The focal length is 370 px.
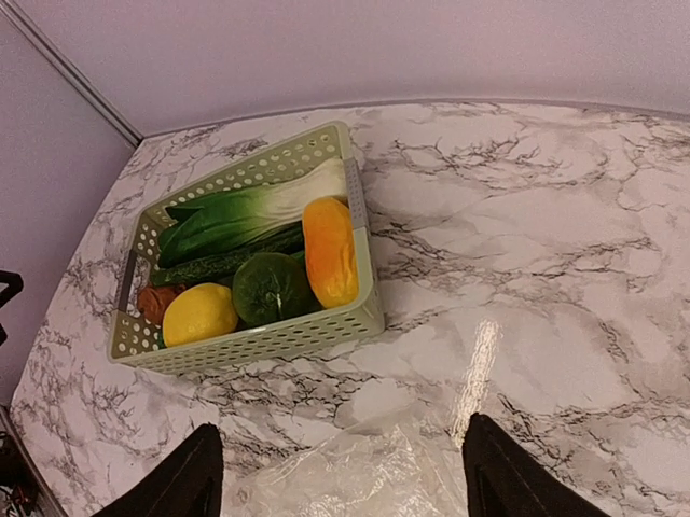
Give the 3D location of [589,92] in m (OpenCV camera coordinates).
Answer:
(0.308, -0.199, 0.350)

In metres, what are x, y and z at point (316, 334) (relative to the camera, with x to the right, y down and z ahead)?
(-0.016, 0.063, 0.292)

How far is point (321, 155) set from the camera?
1.294 ft

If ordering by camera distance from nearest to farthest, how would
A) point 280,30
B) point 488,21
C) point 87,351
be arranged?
1. point 488,21
2. point 280,30
3. point 87,351

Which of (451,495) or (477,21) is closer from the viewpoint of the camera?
(451,495)

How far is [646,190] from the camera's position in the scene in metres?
0.275

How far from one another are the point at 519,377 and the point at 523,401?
0.064ft

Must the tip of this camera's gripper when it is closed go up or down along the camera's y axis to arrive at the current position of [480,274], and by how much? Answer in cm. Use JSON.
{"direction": "up", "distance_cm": 3.6}

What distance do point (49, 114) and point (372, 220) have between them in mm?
775

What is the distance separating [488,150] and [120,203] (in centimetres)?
67.2

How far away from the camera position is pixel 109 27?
498 millimetres

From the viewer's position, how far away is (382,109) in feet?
1.560

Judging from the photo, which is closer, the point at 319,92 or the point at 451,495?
the point at 451,495

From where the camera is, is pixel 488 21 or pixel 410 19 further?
pixel 410 19

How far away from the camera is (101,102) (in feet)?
2.364

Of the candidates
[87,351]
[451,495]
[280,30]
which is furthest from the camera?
[87,351]

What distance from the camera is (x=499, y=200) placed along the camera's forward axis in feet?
1.114

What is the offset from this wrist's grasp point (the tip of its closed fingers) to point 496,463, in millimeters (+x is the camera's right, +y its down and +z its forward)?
(38, -1, -19)

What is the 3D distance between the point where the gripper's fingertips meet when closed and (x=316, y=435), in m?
0.231

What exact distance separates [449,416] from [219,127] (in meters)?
0.597

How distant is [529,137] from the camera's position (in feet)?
1.182

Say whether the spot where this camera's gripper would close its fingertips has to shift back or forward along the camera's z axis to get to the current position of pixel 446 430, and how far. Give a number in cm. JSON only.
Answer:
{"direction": "forward", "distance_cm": 16.7}

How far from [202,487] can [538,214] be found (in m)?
0.341

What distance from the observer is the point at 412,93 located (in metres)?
0.470

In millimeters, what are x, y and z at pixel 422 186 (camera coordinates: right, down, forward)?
(91, -73, 385)

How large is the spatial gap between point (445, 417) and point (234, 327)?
20.3 cm

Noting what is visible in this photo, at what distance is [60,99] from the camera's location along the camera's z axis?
640 mm
